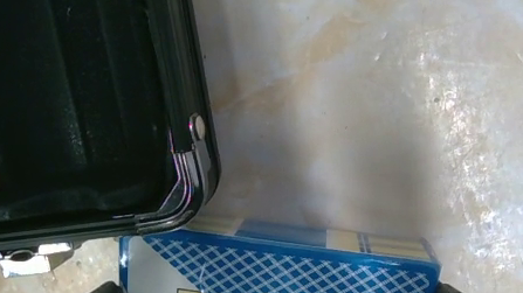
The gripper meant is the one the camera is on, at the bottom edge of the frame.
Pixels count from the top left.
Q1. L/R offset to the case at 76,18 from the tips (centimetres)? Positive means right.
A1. -5.7

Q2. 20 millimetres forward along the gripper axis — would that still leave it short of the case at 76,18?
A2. Yes

